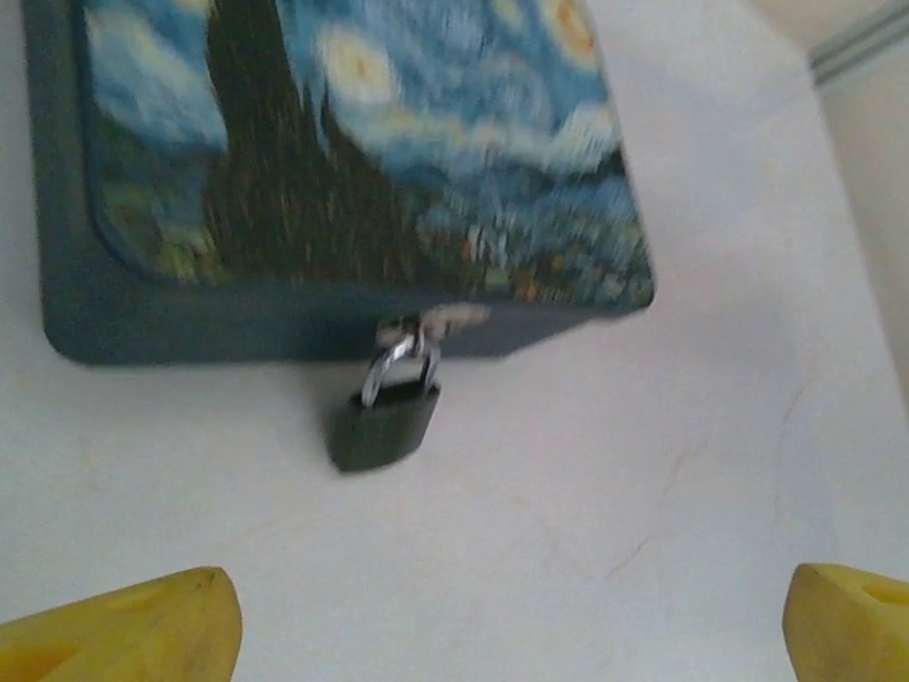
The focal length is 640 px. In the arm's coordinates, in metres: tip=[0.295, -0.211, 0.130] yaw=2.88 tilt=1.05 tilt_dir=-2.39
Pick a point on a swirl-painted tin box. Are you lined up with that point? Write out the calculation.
Swirl-painted tin box: at (286, 163)
Going straight down, the gripper lands at: (224, 610)
Error right in the picture ≈ -0.027 m (as if seen from straight overhead; perspective puts the point's pixel right of the landing spot)
Error up in the picture ≈ 0.091 m
Picture right, in the arm's axes = (cos(yaw), sin(yaw)) = (cos(2.88), sin(2.88)) = (-0.966, 0.259)
Picture up, in the arm's axes = (-sin(yaw), cos(yaw)) = (-0.259, -0.966)
Move = error right * picture right + error up * picture up = -0.027 * (-0.966, 0.259) + 0.091 * (-0.259, -0.966) = (0.003, -0.095) m
New position = tip + move = (0.295, -0.211) + (0.003, -0.095) = (0.298, -0.306) m
Distance to move = sqrt(0.003^2 + (-0.095)^2) = 0.095 m
Lined up (within 0.02 m)? 0.095 >= 0.02, so no
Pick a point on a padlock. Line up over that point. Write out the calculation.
Padlock: at (379, 428)
Going straight down, the gripper lands at: (224, 610)
Error right in the picture ≈ 0.030 m
Error up in the picture ≈ 0.053 m
Picture right, in the arm's axes = (cos(yaw), sin(yaw)) = (cos(2.88), sin(2.88)) = (-0.966, 0.259)
Picture up, in the arm's axes = (-sin(yaw), cos(yaw)) = (-0.259, -0.966)
Move = error right * picture right + error up * picture up = 0.030 * (-0.966, 0.259) + 0.053 * (-0.259, -0.966) = (-0.043, -0.043) m
New position = tip + move = (0.295, -0.211) + (-0.043, -0.043) = (0.252, -0.254) m
Distance to move = sqrt((-0.043)^2 + (-0.043)^2) = 0.061 m
Lined up to begin with (within 0.02 m)? 0.061 >= 0.02, so no
